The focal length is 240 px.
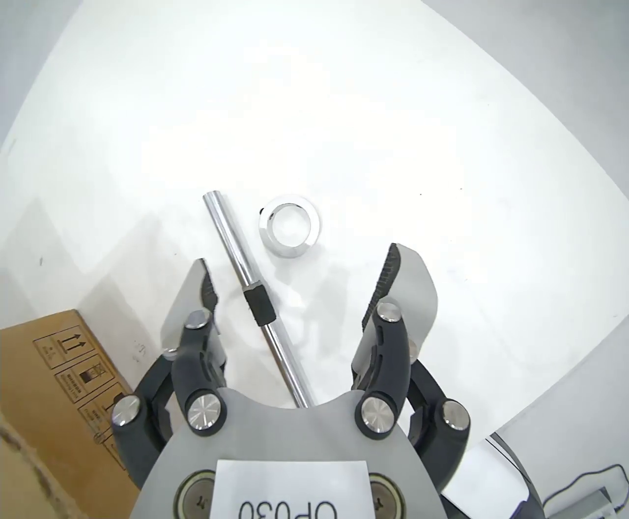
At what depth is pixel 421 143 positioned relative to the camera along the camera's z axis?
180 millimetres

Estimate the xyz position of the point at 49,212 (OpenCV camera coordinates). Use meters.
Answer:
(-0.273, -0.040, 0.245)

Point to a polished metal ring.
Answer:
[289,225]

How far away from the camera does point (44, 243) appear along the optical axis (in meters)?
0.250

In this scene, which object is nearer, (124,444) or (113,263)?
(124,444)

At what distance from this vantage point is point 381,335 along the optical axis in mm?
70

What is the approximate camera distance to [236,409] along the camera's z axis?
0.201 ft

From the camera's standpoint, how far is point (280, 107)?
196mm

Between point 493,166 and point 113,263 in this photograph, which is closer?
point 493,166

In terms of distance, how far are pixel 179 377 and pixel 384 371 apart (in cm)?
5.9

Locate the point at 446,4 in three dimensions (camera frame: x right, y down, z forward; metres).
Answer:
(0.118, -0.195, 0.166)

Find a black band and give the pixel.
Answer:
[257, 304]

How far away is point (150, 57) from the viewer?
211 mm

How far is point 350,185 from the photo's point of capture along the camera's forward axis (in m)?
0.192

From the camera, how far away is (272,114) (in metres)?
0.197

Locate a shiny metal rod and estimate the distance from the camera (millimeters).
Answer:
[236,246], 200 millimeters

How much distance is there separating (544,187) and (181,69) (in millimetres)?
322

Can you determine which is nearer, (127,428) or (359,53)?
(127,428)

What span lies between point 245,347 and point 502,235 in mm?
239

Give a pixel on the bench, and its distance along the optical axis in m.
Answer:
[393,123], 0.182 m

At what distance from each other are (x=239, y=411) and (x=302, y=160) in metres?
0.180
